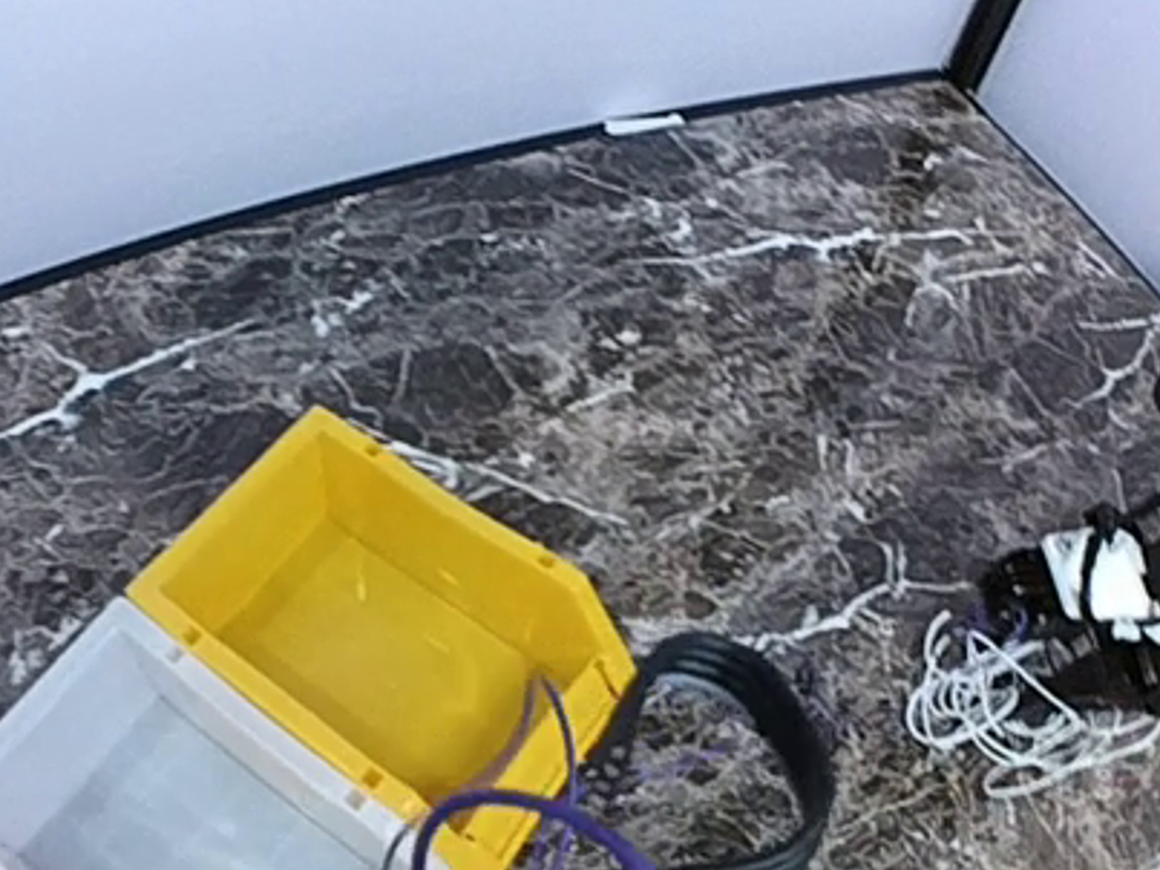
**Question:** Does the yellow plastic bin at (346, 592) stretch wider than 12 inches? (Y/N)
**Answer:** N.

